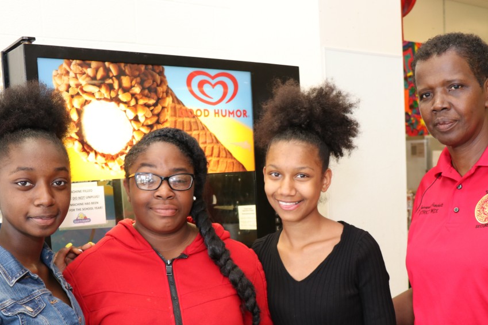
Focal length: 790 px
The girl in black top near x=322, y=258 has a depth from the camera of 191 cm.
The ice cream vending machine near x=123, y=120 lies at roughly 205 cm from the camera.
Straight-line distance, the eyeglasses near x=171, y=180 to the ice cream vending machine near x=123, y=120: 37 cm.
The longest visible dimension of the eyeglasses near x=171, y=180 is 15 cm.
